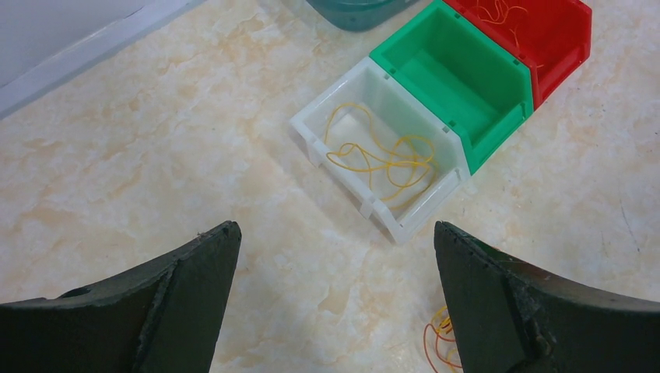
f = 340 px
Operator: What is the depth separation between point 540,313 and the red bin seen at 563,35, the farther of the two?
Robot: ~0.363m.
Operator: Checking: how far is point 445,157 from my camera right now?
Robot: ~0.384m.
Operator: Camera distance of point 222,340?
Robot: ~0.376m.
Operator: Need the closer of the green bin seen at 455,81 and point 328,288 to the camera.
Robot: Point 328,288.
